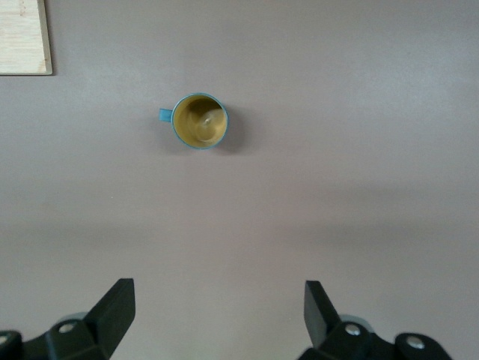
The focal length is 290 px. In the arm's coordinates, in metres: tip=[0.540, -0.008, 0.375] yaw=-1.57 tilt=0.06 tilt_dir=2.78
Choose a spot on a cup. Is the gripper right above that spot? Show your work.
Cup: at (200, 121)
Where the gripper would land: (237, 178)
Gap right in the picture ≈ -0.065 m
Gap up in the picture ≈ 0.104 m
Picture right, in the arm's axes = (cos(yaw), sin(yaw)) = (cos(-1.57), sin(-1.57)) = (0.001, -1.000)
Picture up, in the arm's axes = (-sin(yaw), cos(yaw)) = (1.000, 0.001)
Move = gap right · picture right + gap up · picture up = -0.065 · (0.001, -1.000) + 0.104 · (1.000, 0.001) = (0.104, 0.065) m
New position = tip + move = (0.540, -0.008) + (0.104, 0.065) = (0.644, 0.057) m
Length of the move = √(0.104² + 0.065²) = 0.123 m
Lined up (within 0.02 m)? 0.123 ≥ 0.02, so no
